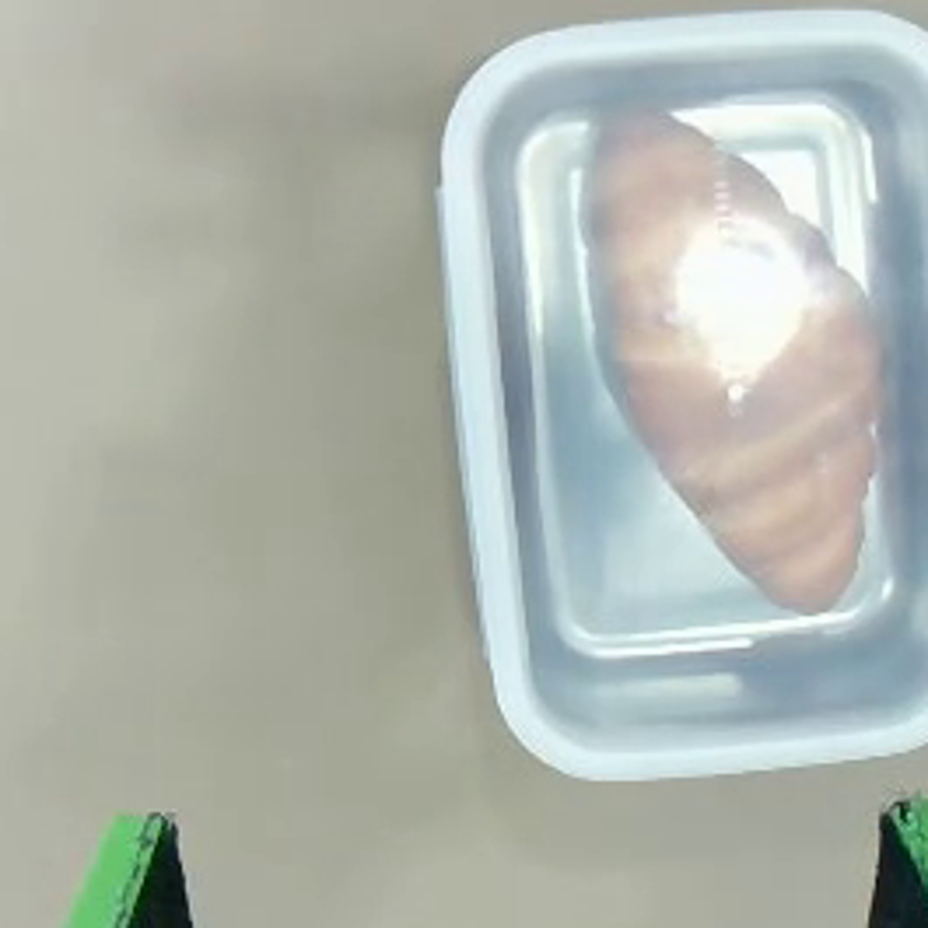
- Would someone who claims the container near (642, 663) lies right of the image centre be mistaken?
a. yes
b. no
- b.
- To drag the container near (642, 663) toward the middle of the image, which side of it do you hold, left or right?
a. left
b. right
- a.
